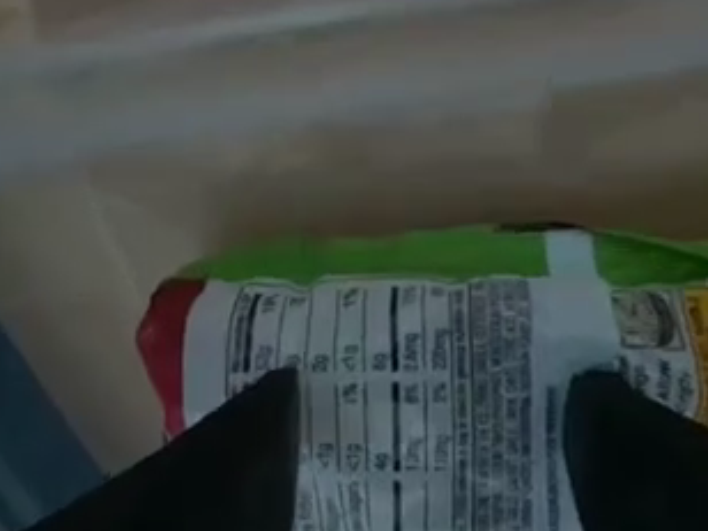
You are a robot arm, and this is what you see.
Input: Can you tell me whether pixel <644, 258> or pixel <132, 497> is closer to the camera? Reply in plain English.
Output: Pixel <132, 497>, it seems.
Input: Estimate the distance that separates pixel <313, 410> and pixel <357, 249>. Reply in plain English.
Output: Best guess: 1.0 inches.
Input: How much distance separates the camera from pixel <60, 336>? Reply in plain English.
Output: Somewhere near 6.5 inches.
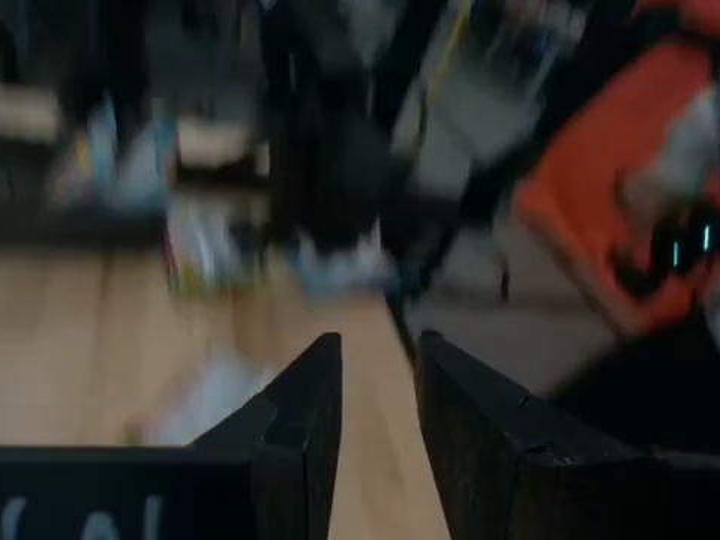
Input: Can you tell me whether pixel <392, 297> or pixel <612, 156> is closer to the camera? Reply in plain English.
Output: Pixel <392, 297>, it seems.
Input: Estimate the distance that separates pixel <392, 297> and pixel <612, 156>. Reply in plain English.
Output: Best guess: 100.5 inches.
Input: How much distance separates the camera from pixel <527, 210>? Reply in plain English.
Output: Somewhere near 126.3 inches.
